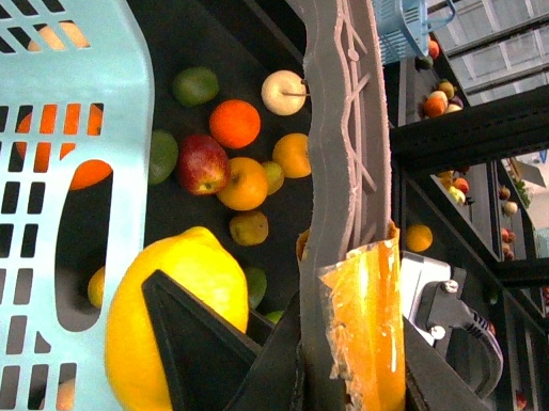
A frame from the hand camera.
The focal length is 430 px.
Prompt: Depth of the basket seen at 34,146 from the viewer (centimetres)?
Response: That's 27.3 centimetres.

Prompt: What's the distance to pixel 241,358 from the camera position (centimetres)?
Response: Looks like 10.5 centimetres.

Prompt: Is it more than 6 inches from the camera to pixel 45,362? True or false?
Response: True.

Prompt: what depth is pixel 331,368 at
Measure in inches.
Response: It's 2.5 inches away.

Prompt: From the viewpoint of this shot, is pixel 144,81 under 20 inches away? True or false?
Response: True.

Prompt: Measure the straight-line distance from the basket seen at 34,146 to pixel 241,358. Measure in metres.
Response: That's roughly 0.231 metres.

